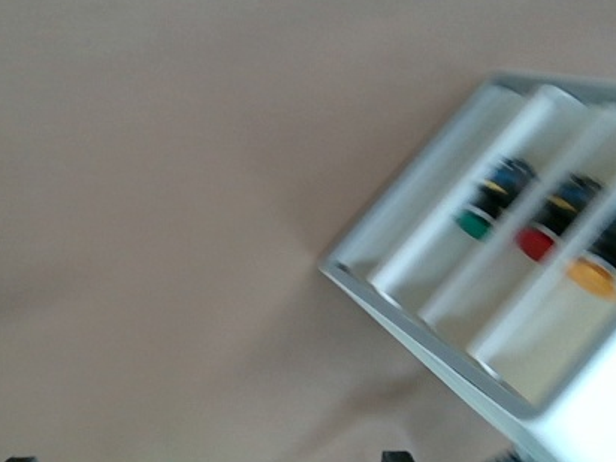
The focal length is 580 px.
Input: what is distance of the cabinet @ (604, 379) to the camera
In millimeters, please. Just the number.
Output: 390
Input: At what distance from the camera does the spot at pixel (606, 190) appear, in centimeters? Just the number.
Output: 49.7
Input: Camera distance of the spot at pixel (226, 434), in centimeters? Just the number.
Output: 64.2
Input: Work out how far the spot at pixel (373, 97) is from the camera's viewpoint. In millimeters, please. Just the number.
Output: 579
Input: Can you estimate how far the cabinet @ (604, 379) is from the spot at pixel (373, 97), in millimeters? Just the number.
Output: 321
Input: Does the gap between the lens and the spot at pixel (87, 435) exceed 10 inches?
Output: Yes
